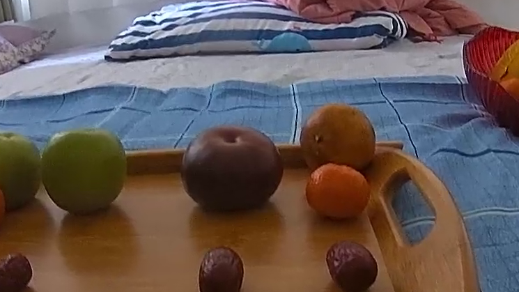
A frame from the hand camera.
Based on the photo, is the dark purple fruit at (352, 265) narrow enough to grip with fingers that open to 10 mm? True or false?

False

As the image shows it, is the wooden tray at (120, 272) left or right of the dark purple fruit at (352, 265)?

left

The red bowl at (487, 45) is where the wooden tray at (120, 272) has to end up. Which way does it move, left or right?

right

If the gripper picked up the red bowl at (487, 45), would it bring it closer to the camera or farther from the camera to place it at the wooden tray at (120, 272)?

closer

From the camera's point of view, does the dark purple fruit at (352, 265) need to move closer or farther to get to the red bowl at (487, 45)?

farther

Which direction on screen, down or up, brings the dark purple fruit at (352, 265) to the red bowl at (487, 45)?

up

